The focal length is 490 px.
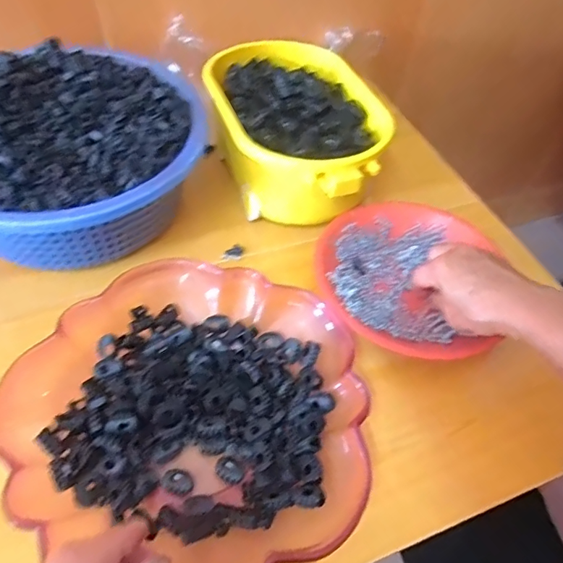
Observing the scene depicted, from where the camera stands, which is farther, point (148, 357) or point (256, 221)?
point (256, 221)

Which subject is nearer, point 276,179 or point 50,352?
point 50,352

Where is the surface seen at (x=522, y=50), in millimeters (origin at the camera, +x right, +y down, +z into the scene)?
(684, -658, 1382)

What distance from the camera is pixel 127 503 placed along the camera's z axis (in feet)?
1.080

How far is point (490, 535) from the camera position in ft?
1.485

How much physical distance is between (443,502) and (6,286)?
43.4cm

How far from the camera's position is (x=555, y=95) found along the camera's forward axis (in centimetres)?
139.5

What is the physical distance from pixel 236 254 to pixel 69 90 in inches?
9.12

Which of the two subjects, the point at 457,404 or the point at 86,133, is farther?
the point at 86,133

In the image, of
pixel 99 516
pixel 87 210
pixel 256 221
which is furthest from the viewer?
pixel 256 221

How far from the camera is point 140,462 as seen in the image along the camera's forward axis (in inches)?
13.76

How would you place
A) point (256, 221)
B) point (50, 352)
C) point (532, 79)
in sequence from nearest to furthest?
point (50, 352) → point (256, 221) → point (532, 79)

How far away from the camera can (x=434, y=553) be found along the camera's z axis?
464 mm

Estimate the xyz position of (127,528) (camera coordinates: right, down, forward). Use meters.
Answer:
(-0.073, 0.116, 0.229)

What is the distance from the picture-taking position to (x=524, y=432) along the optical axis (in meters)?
0.395

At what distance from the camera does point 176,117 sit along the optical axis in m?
0.468

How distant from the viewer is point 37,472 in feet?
1.023

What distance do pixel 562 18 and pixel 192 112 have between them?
3.915 ft

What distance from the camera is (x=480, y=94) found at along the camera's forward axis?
1.585m

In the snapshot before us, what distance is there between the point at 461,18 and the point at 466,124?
35.6 cm

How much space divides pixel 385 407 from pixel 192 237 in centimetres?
27.4

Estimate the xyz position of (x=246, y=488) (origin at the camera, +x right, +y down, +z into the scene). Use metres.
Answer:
(-0.025, 0.148, 0.347)

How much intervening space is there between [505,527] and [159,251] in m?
0.434
